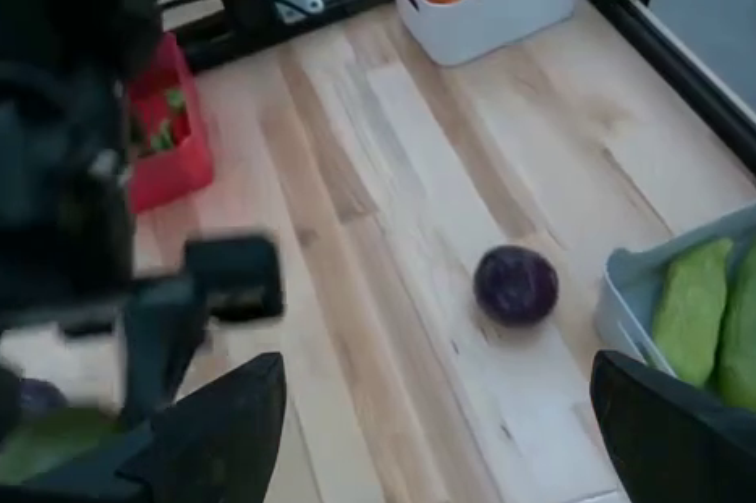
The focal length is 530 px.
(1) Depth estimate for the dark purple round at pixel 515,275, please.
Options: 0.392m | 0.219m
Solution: 0.392m
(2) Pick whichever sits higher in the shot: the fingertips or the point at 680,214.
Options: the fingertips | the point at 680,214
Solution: the point at 680,214
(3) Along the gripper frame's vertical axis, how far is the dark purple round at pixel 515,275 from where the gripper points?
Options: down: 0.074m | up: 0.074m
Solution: down: 0.074m
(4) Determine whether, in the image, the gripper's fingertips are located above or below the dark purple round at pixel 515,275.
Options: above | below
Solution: below
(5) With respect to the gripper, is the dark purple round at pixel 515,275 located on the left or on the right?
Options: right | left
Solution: right
